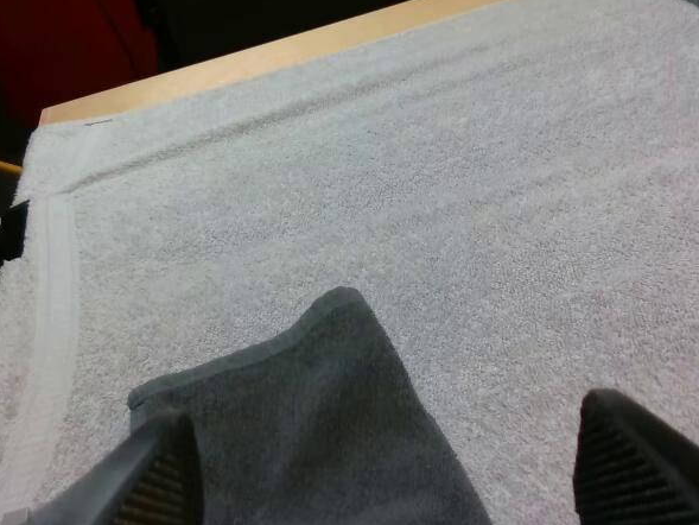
<question>How far away does the surface at (396, 365) sit from the point where this was shot?
1. 34 inches
2. 13 inches
3. 21 inches</question>
<answer>2</answer>
<question>Is the surface at (70, 17) more distant from the camera than 34 inches?
1. Yes
2. No</question>
<answer>1</answer>
<question>Farther one, the surface at (39, 213) or the surface at (484, 233)?
1. the surface at (39, 213)
2. the surface at (484, 233)</question>
<answer>1</answer>
<question>How far does the surface at (108, 512) lie from the point of view of this shot?
1. 3 inches
2. 5 inches</question>
<answer>1</answer>
<question>Which one is farther, camera-wise: the surface at (480, 177) or the surface at (271, 494)?
1. the surface at (271, 494)
2. the surface at (480, 177)</question>
<answer>2</answer>
